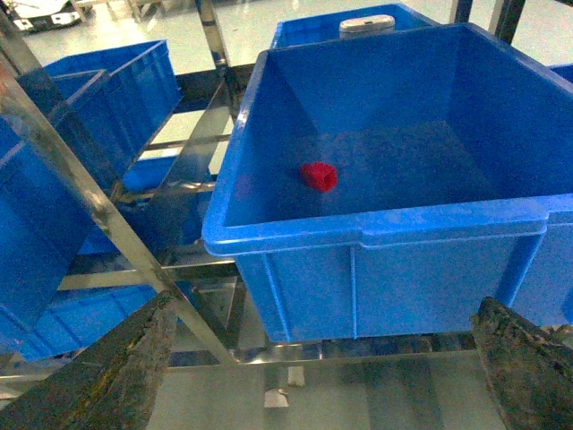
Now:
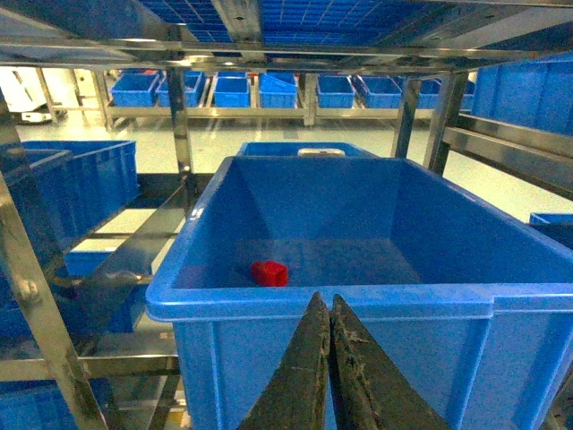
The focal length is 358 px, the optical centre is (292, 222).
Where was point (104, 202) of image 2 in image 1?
[151, 114]
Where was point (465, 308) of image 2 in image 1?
[515, 227]
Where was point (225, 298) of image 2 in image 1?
[274, 233]
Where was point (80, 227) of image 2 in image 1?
[135, 144]
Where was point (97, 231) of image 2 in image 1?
[151, 142]
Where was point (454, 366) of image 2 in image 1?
[502, 274]
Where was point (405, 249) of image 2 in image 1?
[463, 133]
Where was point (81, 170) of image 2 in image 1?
[122, 86]
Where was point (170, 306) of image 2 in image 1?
[225, 244]
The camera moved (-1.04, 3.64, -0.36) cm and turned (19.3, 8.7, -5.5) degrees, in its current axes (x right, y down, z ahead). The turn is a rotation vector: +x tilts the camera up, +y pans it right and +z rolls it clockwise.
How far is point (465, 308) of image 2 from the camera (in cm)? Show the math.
Match in image 1: (515, 227)
Lens distortion: small
Corrected for the turn = (515, 227) rotated by (-19.3, -8.7, 5.5) degrees = (451, 367)
Parallax in y = 367 - 308 = 59 px
Pixels from centre = 367 - 222 = 145 px
Depth = (focal length · move down - pixels from centre · move ahead) / parallax = (358 · 3.64 - 145 · (-0.36)) / 59 = (1303.12 - (-52.2)) / 59 = 1355.32 / 59 = 23.0 cm
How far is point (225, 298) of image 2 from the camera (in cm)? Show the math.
Match in image 1: (274, 233)
Lens distortion: small
Corrected for the turn = (274, 233) rotated by (-19.3, -8.7, 5.5) degrees = (208, 357)
Parallax in y = 357 - 298 = 59 px
Pixels from centre = 357 - 222 = 135 px
Depth = (focal length · move down - pixels from centre · move ahead) / parallax = (358 · 3.64 - 135 · (-0.36)) / 59 = (1303.12 - (-48.6)) / 59 = 1351.72 / 59 = 22.9 cm
